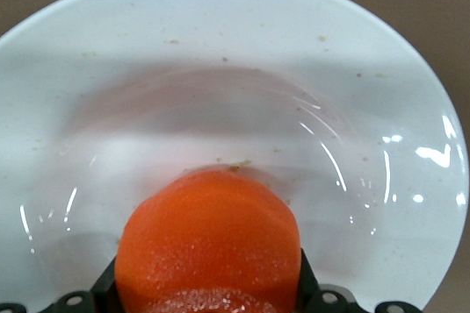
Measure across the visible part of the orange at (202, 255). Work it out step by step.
Actual size: about 6.7 cm
Edge pixels: (117, 255), (300, 255)
Apparent size = 300 - 117 = 183 px
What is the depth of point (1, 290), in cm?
15.0
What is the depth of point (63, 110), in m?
0.134
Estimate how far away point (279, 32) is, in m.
0.120
